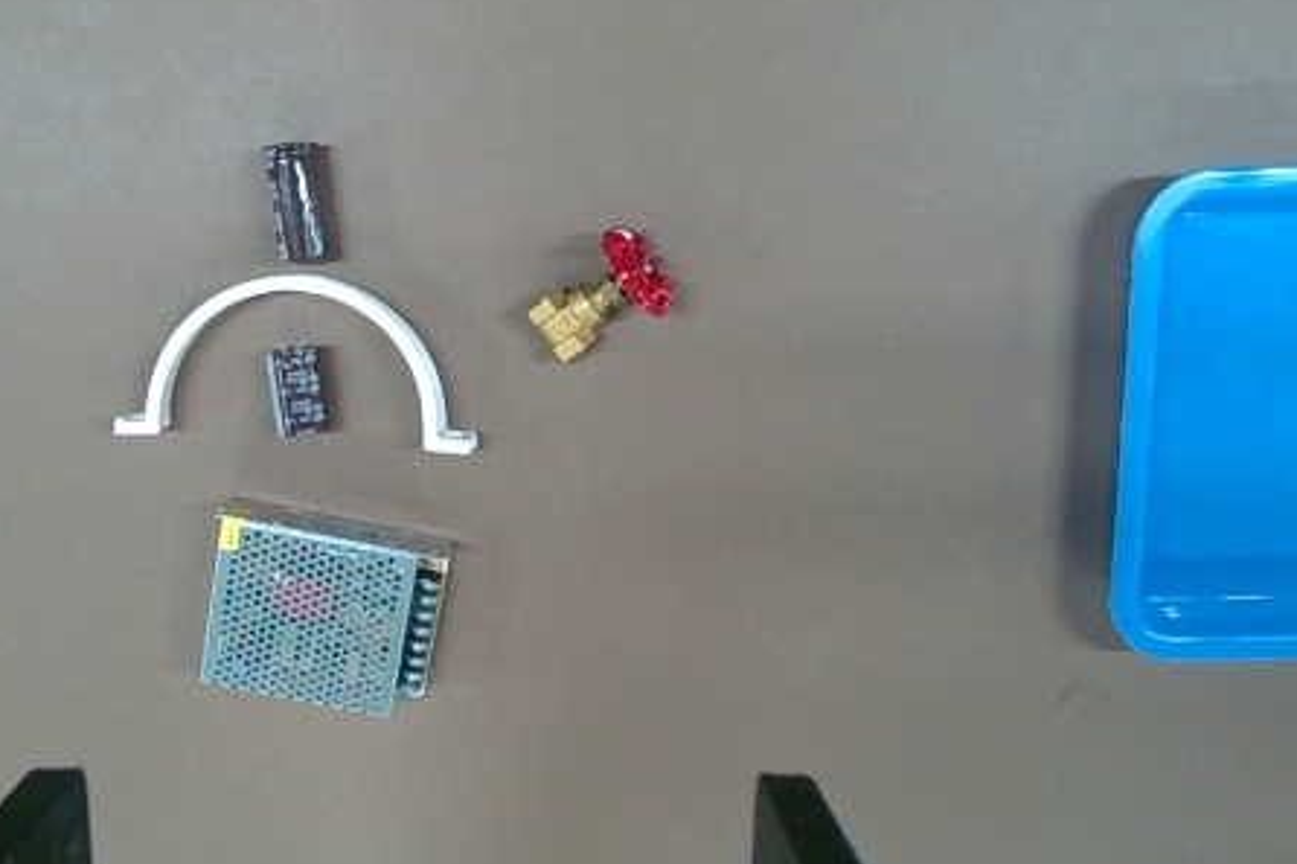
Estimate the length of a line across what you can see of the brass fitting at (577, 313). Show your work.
True span ≈ 4.8 cm
Edge pixels: (545, 337), (618, 284)
Span in the image = √((618 − 545)² + (337 − 284)²) = 90 px
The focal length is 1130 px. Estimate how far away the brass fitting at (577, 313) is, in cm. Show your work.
Distance from the camera = focal length × true span ÷ span in the image = 1130 × 4.8 ÷ 90 = 60.3 cm
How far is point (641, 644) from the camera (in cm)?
65.5
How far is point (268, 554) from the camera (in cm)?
62.0
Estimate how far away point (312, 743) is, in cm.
67.6
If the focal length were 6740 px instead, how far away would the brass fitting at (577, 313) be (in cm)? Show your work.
Distance from the camera = focal length × true span ÷ span in the image = 6740 × 4.8 ÷ 90 = 359.5 cm
